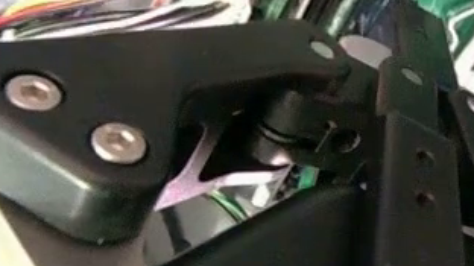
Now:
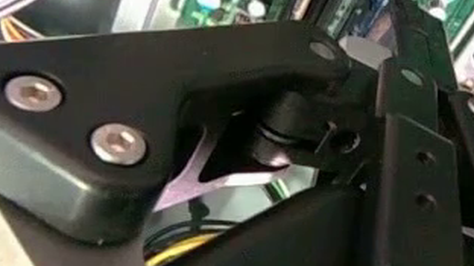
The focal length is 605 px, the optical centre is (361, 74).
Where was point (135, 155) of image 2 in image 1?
on the gripper
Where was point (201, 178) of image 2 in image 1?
on the gripper
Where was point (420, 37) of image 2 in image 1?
on the gripper
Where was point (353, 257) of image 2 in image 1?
on the gripper
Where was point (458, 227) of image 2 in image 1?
on the gripper
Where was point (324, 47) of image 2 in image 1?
on the gripper
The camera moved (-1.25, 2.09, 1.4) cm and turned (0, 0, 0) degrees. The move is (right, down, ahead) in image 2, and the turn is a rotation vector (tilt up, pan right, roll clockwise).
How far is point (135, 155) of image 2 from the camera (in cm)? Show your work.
Same point in image 1: it moves with the camera, so can't triangulate
Depth ≈ 7.4 cm
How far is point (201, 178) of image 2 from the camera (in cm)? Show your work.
Same point in image 1: it moves with the camera, so can't triangulate
Depth ≈ 10.4 cm
